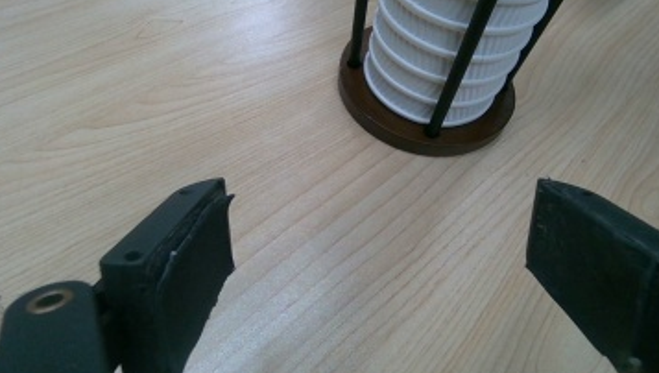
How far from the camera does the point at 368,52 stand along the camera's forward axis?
0.749 ft

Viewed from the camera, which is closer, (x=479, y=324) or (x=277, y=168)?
(x=479, y=324)

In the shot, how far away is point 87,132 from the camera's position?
0.210 metres

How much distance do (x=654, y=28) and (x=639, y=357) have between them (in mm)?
360

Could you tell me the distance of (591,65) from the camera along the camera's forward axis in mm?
279

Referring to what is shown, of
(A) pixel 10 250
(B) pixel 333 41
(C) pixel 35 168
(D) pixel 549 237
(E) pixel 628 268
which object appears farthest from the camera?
(B) pixel 333 41

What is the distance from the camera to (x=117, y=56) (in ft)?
0.789

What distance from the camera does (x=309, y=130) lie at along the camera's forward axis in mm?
224

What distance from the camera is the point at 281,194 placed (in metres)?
0.200

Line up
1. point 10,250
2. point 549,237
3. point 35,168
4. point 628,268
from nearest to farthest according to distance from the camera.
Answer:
point 628,268
point 549,237
point 10,250
point 35,168

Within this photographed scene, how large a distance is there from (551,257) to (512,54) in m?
0.130

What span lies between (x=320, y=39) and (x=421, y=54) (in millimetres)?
101

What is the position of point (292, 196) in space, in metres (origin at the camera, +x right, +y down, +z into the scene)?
(-0.018, 0.005, 0.200)

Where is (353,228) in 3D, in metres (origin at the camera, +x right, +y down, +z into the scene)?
(0.012, 0.020, 0.194)

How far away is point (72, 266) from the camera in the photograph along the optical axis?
0.172 meters

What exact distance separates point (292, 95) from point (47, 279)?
0.150 meters

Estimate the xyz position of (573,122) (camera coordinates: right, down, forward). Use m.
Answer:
(0.153, -0.040, 0.246)

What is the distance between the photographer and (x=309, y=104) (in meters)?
0.234

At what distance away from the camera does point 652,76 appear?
0.279 m

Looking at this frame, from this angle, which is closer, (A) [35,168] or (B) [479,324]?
(B) [479,324]

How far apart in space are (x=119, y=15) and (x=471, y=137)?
9.25 inches

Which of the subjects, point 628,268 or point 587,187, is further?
point 587,187

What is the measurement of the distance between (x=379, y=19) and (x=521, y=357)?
0.554 ft
